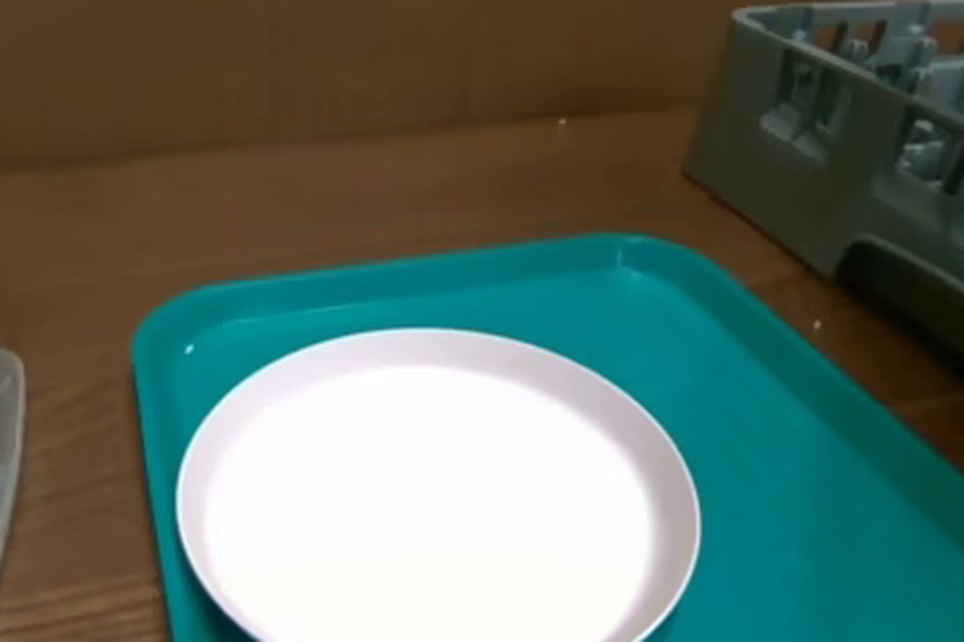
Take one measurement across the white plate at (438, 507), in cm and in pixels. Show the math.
Real span ~ 18.2 cm
Edge pixels: (179, 518), (698, 518)
Apparent span = 698 - 179 = 519 px
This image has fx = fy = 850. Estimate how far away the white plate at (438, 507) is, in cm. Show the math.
Distance = focal length * real span / apparent span = 850 * 18.2 / 519 = 29.8 cm
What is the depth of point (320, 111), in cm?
59.9
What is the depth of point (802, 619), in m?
0.292
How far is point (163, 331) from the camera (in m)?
0.391
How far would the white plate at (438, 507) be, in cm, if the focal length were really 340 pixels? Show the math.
Distance = focal length * real span / apparent span = 340 * 18.2 / 519 = 11.9 cm
